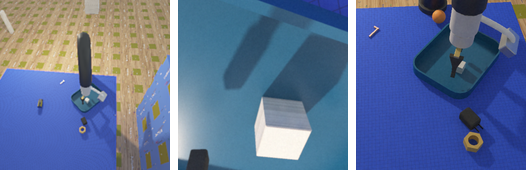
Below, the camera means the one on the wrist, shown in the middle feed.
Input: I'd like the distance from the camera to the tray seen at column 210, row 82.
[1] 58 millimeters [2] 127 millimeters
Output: [2] 127 millimeters
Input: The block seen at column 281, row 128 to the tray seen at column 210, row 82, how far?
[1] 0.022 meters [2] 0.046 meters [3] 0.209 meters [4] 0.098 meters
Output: [2] 0.046 meters
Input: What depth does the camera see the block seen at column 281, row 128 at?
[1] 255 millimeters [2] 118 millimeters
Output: [2] 118 millimeters
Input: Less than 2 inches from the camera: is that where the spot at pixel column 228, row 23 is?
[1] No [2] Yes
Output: [1] No
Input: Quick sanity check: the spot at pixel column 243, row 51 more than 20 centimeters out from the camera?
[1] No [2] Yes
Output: [1] No
